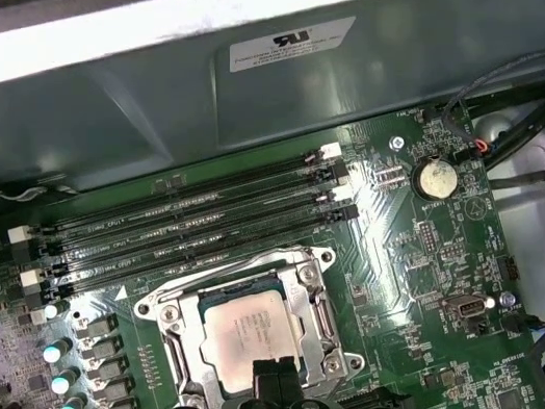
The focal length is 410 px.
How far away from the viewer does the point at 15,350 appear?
0.189 metres

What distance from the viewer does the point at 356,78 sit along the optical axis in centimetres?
14.6

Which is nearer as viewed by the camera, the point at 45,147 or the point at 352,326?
the point at 45,147

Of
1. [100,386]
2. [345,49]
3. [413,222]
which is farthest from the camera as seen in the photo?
[413,222]

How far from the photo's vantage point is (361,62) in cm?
13.1

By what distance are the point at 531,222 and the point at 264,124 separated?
171 mm

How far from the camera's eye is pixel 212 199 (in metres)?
0.203

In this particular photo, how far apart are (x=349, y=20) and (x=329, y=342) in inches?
6.09

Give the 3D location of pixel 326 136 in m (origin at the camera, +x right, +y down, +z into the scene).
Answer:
(0.027, -0.034, 0.214)

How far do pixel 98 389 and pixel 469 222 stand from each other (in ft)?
0.677

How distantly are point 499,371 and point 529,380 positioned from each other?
0.017m

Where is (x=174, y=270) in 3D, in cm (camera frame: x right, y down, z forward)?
(-4.8, 3.2, 20.0)

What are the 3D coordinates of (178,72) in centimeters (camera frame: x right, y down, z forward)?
(-2.3, -3.2, 9.9)

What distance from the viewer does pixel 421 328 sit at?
21.5 cm

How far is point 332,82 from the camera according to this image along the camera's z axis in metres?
0.144

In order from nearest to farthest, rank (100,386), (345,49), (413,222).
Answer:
(345,49)
(100,386)
(413,222)

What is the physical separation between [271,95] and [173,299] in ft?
0.361

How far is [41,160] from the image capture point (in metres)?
0.144

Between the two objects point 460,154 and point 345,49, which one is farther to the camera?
point 460,154

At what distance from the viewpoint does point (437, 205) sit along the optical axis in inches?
8.67

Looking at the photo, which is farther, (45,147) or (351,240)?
(351,240)

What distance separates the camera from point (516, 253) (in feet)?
0.783

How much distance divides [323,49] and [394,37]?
2.3 centimetres
